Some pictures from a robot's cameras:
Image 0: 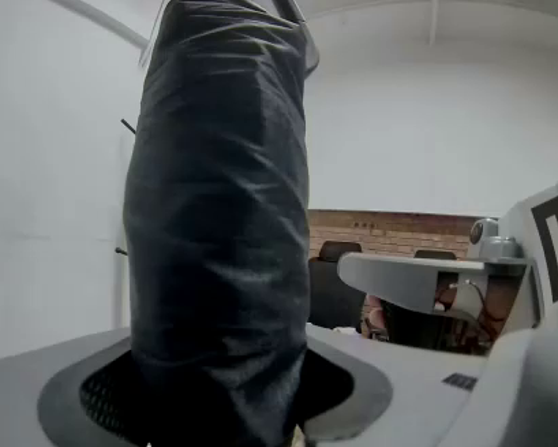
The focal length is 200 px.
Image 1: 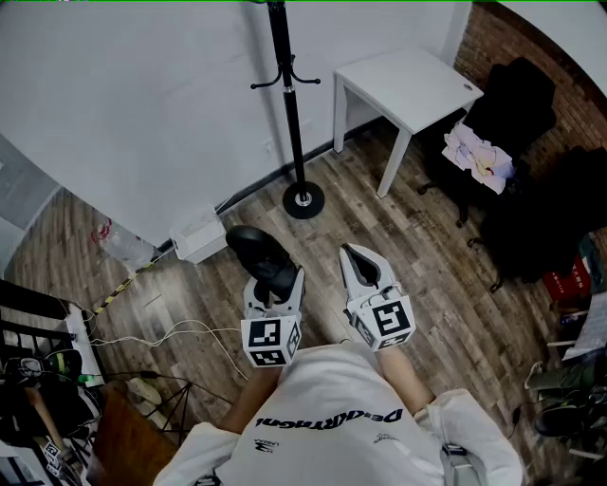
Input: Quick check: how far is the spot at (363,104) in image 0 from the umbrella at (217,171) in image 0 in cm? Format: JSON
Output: {"estimate_cm": 246.0}
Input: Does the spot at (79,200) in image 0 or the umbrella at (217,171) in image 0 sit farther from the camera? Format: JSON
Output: {"estimate": "spot at (79,200) in image 0"}
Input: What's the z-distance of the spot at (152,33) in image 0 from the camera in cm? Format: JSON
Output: {"estimate_cm": 82.9}
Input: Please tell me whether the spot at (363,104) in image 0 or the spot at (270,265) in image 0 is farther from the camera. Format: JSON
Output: {"estimate": "spot at (363,104) in image 0"}
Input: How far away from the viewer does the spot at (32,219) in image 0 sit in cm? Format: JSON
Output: {"estimate_cm": 44.0}
